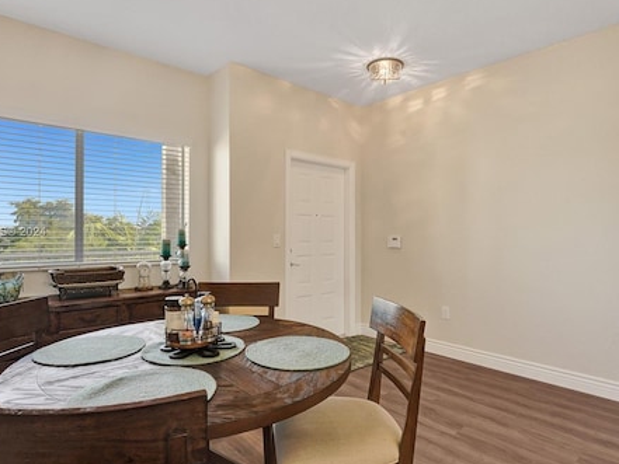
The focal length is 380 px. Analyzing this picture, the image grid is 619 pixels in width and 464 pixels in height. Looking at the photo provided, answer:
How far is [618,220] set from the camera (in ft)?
8.76

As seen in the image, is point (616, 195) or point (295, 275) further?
point (295, 275)

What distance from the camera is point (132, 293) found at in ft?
9.49

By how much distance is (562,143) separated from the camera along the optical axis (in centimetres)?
294

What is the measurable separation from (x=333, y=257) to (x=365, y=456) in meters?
3.09

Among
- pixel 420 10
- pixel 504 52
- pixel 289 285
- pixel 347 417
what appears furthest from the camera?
pixel 289 285

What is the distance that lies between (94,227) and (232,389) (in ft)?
8.21

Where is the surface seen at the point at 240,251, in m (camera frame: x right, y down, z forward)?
(-0.62, 0.18, 3.41)

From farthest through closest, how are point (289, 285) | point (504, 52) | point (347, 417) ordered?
point (289, 285) > point (504, 52) > point (347, 417)

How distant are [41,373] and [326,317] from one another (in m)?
3.22

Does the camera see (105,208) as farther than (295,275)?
No

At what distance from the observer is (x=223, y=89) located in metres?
3.43

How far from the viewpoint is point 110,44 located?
120 inches

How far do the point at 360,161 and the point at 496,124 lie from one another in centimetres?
159

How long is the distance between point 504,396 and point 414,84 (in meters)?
2.93

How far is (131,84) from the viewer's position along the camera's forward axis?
3215 millimetres

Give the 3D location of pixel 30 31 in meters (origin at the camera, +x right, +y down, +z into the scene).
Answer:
(-2.02, -1.46, 2.77)

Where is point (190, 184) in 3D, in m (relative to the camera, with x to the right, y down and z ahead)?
(-1.11, -0.44, 3.53)

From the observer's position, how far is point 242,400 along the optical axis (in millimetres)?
1052

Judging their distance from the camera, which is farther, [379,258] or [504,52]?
[379,258]

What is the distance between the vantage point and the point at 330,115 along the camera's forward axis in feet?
13.7

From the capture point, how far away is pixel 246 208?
346cm

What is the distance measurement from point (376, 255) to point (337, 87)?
6.23ft
